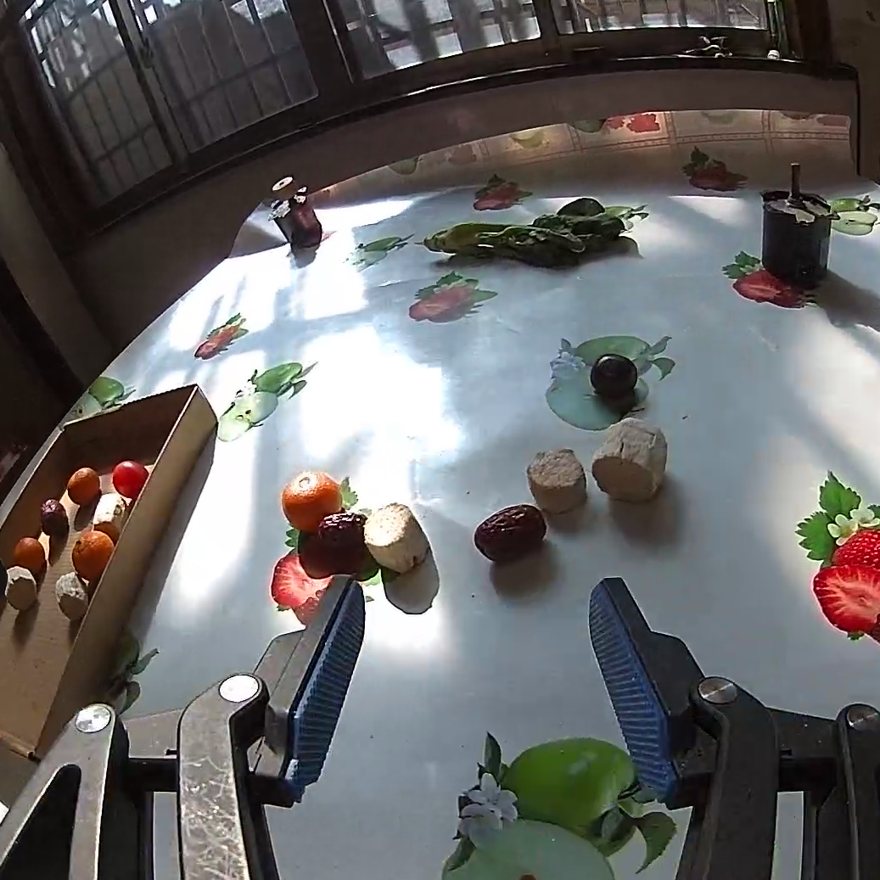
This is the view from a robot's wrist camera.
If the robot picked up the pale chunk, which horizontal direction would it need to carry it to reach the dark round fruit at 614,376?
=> right
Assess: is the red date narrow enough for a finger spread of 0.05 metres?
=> yes
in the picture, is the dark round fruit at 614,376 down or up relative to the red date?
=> up
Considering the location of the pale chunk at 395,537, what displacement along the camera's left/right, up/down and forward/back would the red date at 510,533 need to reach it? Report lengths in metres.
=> 0.051 metres to the left, then 0.003 metres down, then 0.008 metres forward
